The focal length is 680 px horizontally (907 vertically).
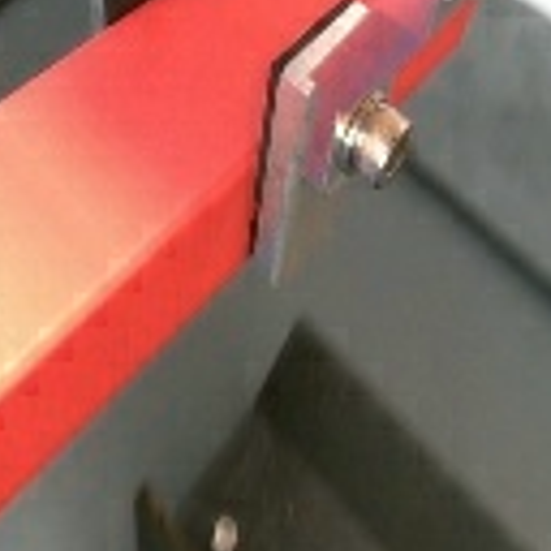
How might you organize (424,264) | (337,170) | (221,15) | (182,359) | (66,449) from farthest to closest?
(424,264) > (182,359) > (66,449) > (221,15) > (337,170)

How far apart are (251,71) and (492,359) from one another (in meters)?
0.254

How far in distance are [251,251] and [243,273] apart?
0.686 feet

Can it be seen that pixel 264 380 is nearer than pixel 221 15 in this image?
No

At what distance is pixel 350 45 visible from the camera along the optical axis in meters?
0.118

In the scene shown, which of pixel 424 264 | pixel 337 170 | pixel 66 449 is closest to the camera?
pixel 337 170

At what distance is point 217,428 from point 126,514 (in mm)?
52

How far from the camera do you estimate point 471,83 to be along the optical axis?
0.382 meters

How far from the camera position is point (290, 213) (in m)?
0.129

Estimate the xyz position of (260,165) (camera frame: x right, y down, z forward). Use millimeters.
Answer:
(-3, -16, 131)

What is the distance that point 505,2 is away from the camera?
1.231 feet

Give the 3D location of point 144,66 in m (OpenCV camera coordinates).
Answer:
(-0.027, -0.032, 0.137)

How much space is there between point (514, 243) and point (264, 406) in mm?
155

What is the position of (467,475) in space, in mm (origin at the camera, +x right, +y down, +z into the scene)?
(88, 70, 331)

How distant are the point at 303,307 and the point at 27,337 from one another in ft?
0.849

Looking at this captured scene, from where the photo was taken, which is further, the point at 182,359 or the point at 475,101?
the point at 475,101

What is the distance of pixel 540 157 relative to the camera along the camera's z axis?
0.374 metres

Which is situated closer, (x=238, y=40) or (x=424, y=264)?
(x=238, y=40)

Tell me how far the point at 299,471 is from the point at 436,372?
3.38 inches

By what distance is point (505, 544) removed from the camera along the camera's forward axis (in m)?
0.282

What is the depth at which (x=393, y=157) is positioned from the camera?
12.0 cm

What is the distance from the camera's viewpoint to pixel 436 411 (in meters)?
0.342

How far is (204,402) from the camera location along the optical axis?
1.059 ft
